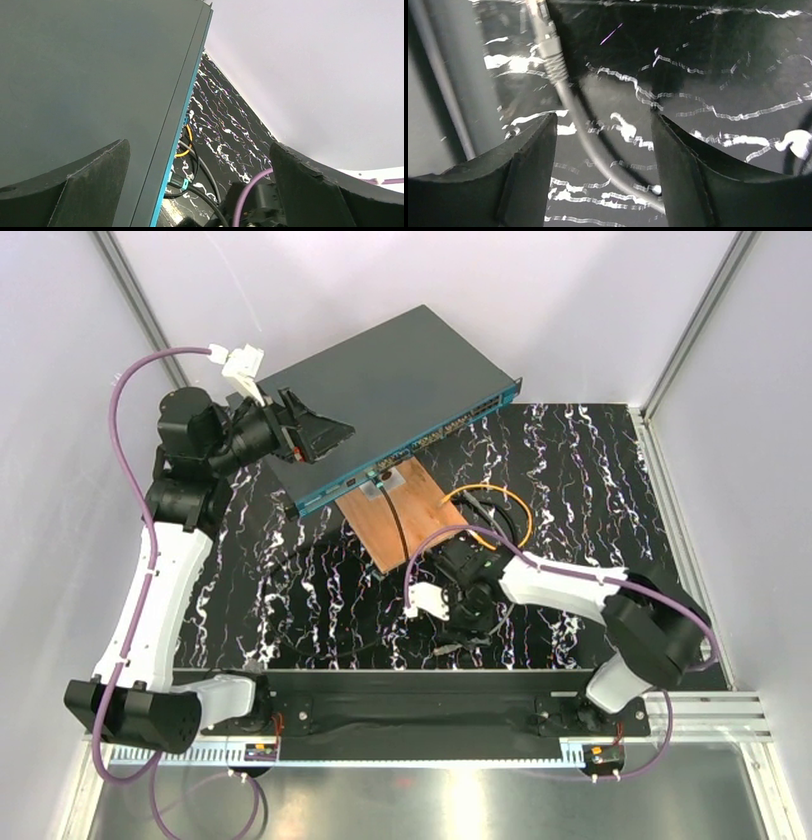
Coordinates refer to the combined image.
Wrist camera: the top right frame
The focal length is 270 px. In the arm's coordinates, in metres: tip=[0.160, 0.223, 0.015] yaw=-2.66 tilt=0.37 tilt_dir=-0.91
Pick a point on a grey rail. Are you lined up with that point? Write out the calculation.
Grey rail: at (432, 53)
Going straight down, the gripper lands at: (605, 109)
Gap right in the image ≈ -0.097 m
Gap up in the image ≈ 0.033 m
Image right, in the arm's axes = (cos(yaw), sin(yaw)) = (cos(-2.66), sin(-2.66)) = (-0.886, -0.463)
Image up, in the arm's axes = (-sin(yaw), cos(yaw)) = (0.463, -0.886)
Move = gap right * image right + gap up * image up = -0.097 * (-0.886, -0.463) + 0.033 * (0.463, -0.886) = (0.101, 0.016) m
Target = tip + move = (0.160, 0.223) + (0.101, 0.016) = (0.261, 0.239) m
Length of the move = sqrt(0.101^2 + 0.016^2) = 0.102 m
Lined up (within 0.02 m)? 0.102 >= 0.02, so no
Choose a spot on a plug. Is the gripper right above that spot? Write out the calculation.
Plug: at (536, 18)
Going straight down, the gripper lands at: (605, 109)
Gap right in the image ≈ -0.031 m
Gap up in the image ≈ 0.056 m
Image right, in the arm's axes = (cos(yaw), sin(yaw)) = (cos(-2.66), sin(-2.66)) = (-0.886, -0.463)
Image up, in the arm's axes = (-sin(yaw), cos(yaw)) = (0.463, -0.886)
Move = gap right * image right + gap up * image up = -0.031 * (-0.886, -0.463) + 0.056 * (0.463, -0.886) = (0.053, -0.035) m
Target = tip + move = (0.160, 0.223) + (0.053, -0.035) = (0.213, 0.188) m
Length of the move = sqrt(0.053^2 + (-0.035)^2) = 0.064 m
Lined up (within 0.02 m)? 0.064 >= 0.02, so no
